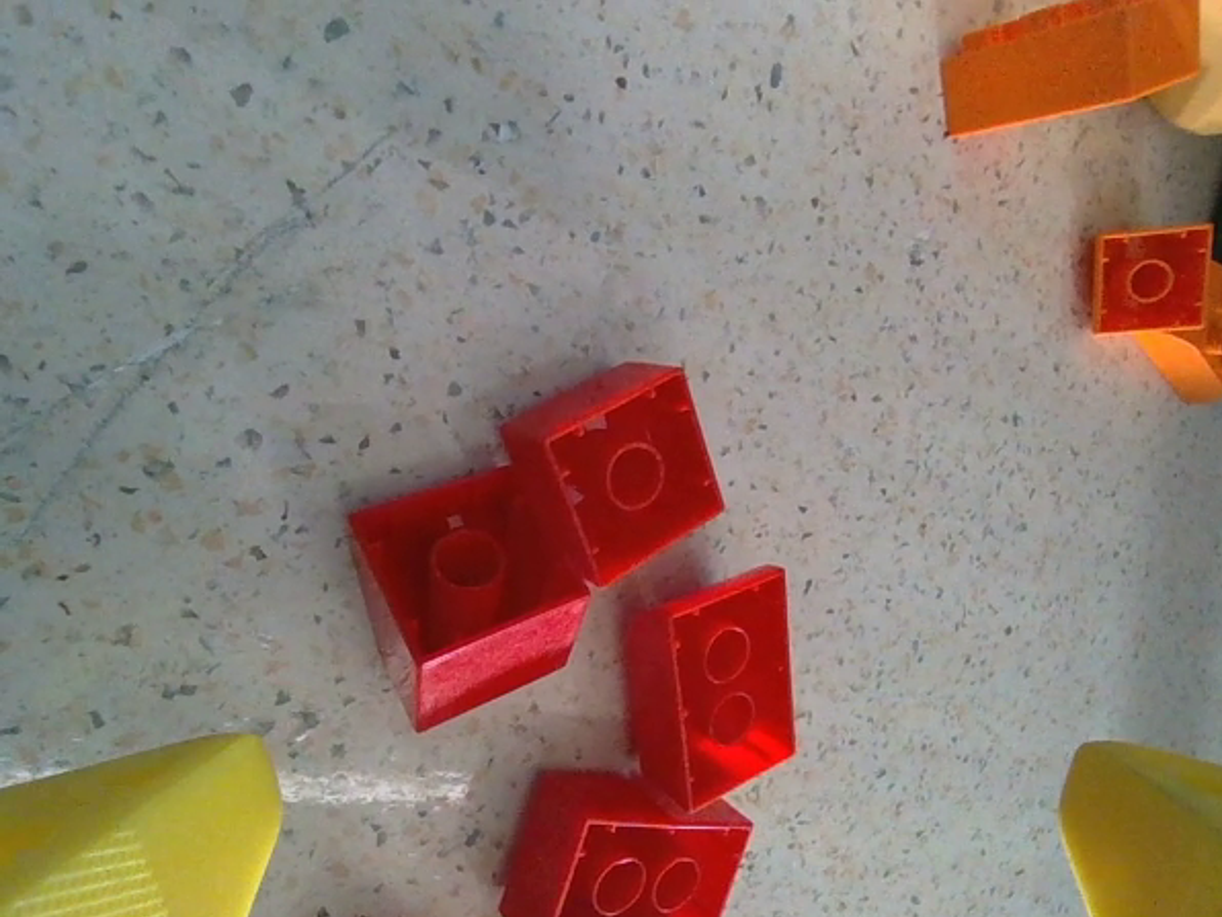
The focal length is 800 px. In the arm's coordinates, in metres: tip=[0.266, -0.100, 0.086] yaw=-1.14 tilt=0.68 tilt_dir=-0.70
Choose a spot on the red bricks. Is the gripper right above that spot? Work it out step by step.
Red bricks: pixel (618, 468)
Spot straight below the gripper: (494, 648)
Gap right in the image ≈ 0.029 m
Gap up in the image ≈ 0.026 m
Image right, in the arm's axes = (cos(yaw), sin(yaw)) = (cos(-1.14), sin(-1.14)) = (0.418, -0.909)
Image up, in the arm's axes = (-sin(yaw), cos(yaw)) = (0.909, 0.418)
Move = gap right × image right + gap up × image up = 0.029 × (0.418, -0.909) + 0.026 × (0.909, 0.418) = (0.036, -0.015) m
Target = tip + move = (0.266, -0.100) + (0.036, -0.015) = (0.302, -0.115) m
Length of the move = √(0.036² + (-0.015)²) = 0.039 m
Lined up (within 0.02 m)? 0.039 ≥ 0.02, so no
